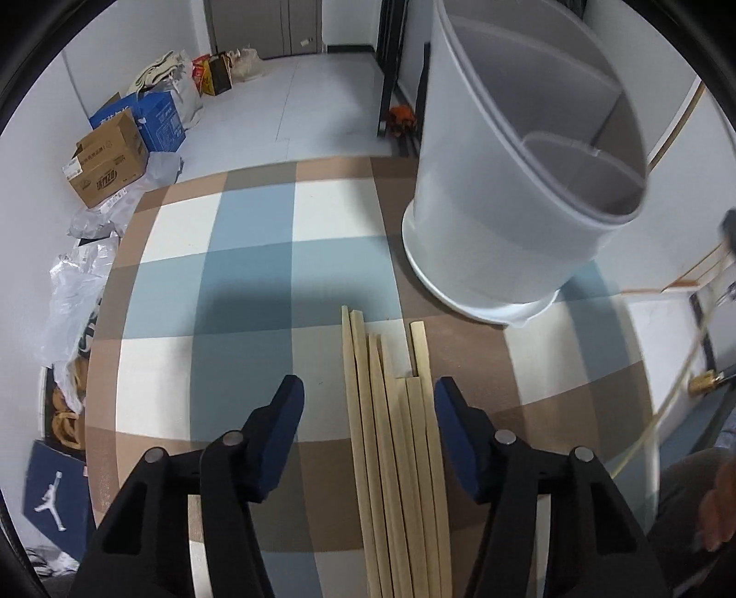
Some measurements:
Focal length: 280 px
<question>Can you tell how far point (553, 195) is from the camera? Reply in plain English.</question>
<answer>Point (553, 195) is at a depth of 2.7 in.</answer>
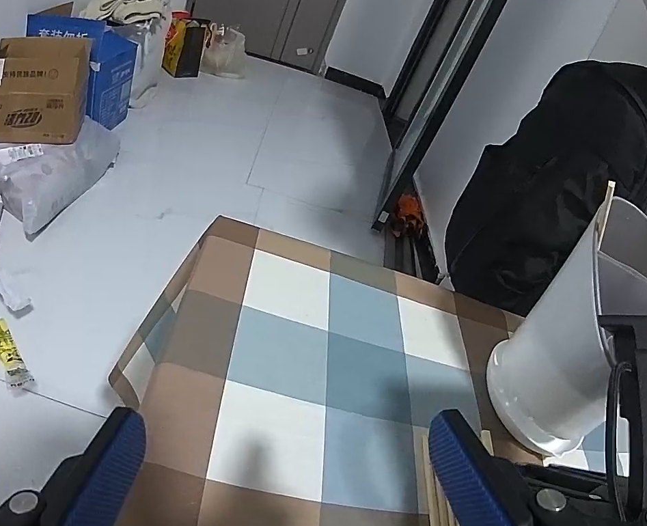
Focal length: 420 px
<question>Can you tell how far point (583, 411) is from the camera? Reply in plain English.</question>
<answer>Point (583, 411) is at a depth of 9.5 in.</answer>
